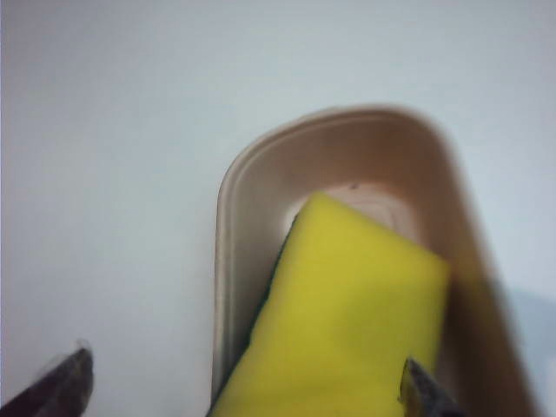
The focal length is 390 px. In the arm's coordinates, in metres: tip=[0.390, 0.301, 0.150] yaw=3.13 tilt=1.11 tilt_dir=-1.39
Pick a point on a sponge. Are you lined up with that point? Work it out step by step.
Sponge: pixel (347, 313)
Going straight down, the gripper lands at: (311, 386)
Offset right in the image ≈ 0.013 m
Offset up in the image ≈ 0.025 m
Image right, in the arm's axes = (cos(yaw), sin(yaw)) = (cos(3.13), sin(3.13)) = (-1.000, 0.012)
Image up, in the arm's axes = (-sin(yaw), cos(yaw)) = (-0.012, -1.000)
Move = offset right × image right + offset up × image up = 0.013 × (-1.000, 0.012) + 0.025 × (-0.012, -1.000) = (-0.013, -0.025) m
Goal = tip + move = (0.390, 0.301) + (-0.013, -0.025) = (0.377, 0.276) m
Length of the move = √((-0.013)² + (-0.025)²) = 0.028 m
Lined up (within 0.02 m)? 0.028 ≥ 0.02, so no
